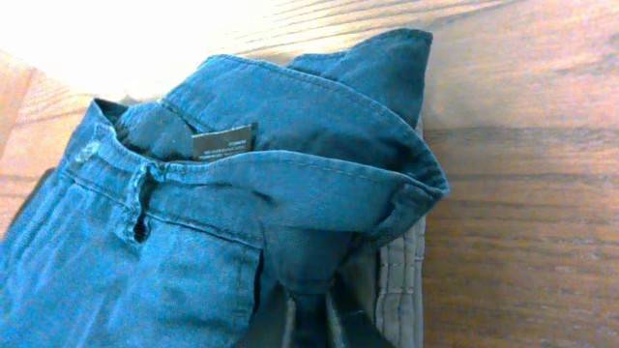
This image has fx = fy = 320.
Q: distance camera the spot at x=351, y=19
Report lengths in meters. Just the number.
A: 0.191
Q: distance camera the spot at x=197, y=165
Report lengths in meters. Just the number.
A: 0.141
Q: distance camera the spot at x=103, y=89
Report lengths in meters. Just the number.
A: 0.295
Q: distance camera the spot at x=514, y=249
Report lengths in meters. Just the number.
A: 0.121
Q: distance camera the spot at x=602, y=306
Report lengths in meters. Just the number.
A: 0.106
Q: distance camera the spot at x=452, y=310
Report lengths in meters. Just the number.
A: 0.124
